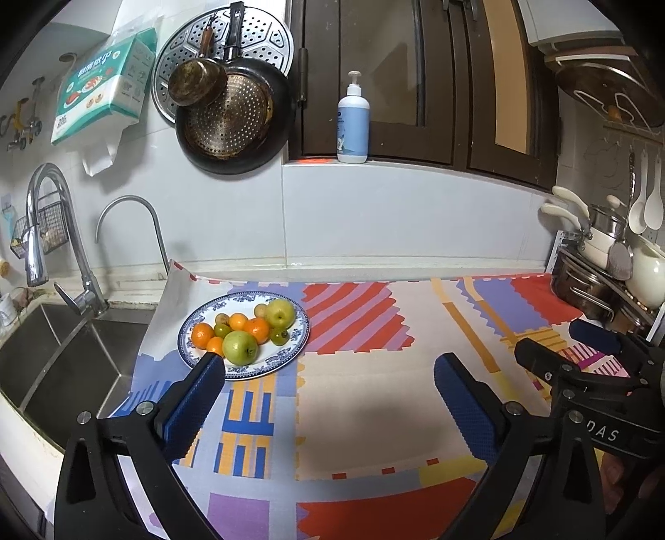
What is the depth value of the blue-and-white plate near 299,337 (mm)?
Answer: 378
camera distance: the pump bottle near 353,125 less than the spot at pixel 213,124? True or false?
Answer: false
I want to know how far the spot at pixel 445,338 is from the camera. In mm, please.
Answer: 387
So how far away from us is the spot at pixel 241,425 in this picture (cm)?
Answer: 25.1
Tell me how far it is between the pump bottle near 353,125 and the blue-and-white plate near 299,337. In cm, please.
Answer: 37.8
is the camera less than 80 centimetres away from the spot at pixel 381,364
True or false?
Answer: true
